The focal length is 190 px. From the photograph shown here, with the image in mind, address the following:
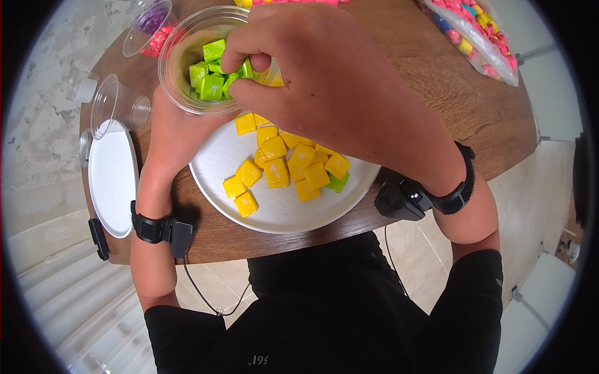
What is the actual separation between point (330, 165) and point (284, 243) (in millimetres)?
113

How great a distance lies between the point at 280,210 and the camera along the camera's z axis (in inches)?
8.38

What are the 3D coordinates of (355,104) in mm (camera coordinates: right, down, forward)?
(28, -35, 79)

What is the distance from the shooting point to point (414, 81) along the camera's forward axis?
0.618 ft

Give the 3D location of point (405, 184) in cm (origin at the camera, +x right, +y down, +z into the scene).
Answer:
(9.5, 0.3, 14.4)

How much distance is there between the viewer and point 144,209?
0.567ft

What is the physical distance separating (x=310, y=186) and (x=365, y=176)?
2.43 inches

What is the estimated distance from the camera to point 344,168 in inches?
7.52

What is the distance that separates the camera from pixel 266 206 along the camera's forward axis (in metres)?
0.215

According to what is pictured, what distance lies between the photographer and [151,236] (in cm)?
18.2

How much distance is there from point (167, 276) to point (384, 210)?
315 millimetres

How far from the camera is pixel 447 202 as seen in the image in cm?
12.1

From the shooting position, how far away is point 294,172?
7.94 inches

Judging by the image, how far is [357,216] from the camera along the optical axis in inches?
8.61

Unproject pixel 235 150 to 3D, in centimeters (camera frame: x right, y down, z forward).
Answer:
(-6.8, -3.5, 21.3)
